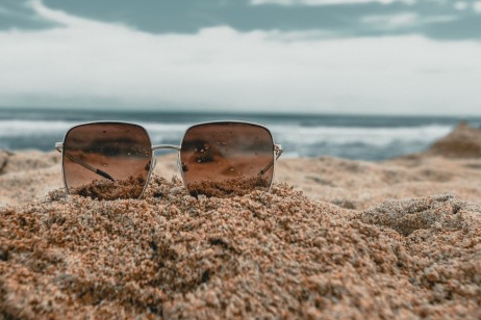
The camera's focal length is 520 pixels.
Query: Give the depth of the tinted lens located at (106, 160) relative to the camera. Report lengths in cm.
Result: 34.6
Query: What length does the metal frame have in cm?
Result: 15.2
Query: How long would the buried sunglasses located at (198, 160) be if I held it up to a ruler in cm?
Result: 14.4
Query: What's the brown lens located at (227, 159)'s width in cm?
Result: 6.1
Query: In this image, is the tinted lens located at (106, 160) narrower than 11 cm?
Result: yes
